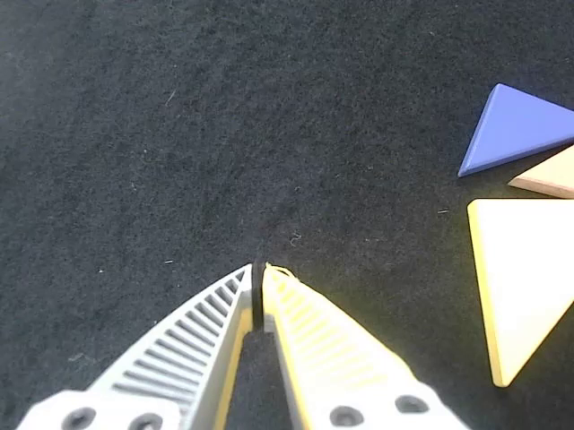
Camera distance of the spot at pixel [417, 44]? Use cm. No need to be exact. 19cm
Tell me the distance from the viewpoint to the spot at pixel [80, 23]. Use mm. 196mm
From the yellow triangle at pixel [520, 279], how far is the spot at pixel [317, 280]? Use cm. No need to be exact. 7cm
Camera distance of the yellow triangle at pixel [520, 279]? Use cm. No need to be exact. 14cm
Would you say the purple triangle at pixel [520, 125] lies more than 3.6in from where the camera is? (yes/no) Yes
